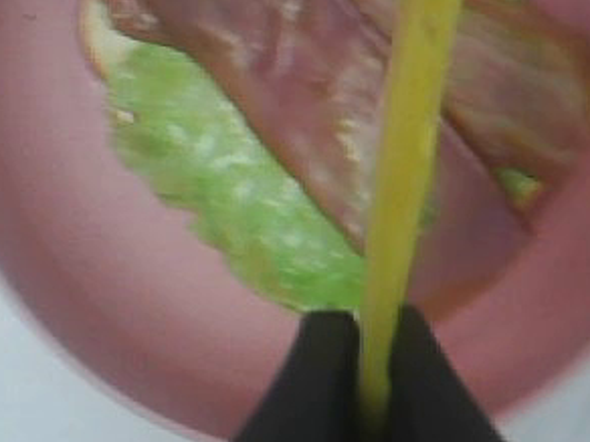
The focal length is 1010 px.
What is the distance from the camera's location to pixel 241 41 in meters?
0.260

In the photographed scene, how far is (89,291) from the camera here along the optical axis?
28.8 cm

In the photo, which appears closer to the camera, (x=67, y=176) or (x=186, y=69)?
(x=186, y=69)

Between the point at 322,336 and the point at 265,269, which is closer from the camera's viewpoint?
the point at 322,336

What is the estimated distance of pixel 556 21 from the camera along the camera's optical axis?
25.8cm

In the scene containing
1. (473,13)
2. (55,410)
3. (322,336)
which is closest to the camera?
(322,336)

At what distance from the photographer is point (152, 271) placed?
11.52 inches

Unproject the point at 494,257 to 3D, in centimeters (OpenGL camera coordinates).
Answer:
(5.2, -0.9, -26.2)

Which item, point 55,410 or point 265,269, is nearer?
point 265,269

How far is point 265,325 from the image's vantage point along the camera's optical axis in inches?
11.48

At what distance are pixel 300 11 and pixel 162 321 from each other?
0.097 metres

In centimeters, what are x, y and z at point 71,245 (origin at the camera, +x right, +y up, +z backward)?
(-6.2, -0.6, -28.8)

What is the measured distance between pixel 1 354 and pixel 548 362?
15.8 centimetres

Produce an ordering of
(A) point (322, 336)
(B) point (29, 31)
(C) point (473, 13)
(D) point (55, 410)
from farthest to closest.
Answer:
(D) point (55, 410) → (B) point (29, 31) → (C) point (473, 13) → (A) point (322, 336)

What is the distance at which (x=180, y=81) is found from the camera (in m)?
0.266

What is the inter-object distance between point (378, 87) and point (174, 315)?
89mm

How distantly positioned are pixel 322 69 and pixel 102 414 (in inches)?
4.92

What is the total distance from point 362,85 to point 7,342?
0.132 metres

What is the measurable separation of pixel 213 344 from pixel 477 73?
0.350ft

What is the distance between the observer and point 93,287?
28.9 centimetres

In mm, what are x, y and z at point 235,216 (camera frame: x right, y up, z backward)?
(-16, 1, -272)

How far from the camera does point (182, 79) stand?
0.266 meters

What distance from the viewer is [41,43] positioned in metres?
0.282
